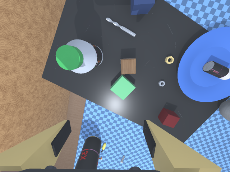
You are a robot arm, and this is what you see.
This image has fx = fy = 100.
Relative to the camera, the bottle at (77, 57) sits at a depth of 12.1 centimeters.
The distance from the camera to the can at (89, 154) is 25.5 centimeters.
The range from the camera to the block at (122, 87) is 23.7 centimeters.
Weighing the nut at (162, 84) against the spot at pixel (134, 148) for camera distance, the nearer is the nut at (162, 84).
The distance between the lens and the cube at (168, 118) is 24.8 centimeters.
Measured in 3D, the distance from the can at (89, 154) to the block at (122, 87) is 19.3 centimeters.
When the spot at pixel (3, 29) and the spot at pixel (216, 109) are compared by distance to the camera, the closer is the spot at pixel (216, 109).
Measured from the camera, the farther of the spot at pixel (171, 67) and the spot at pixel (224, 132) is the spot at pixel (224, 132).
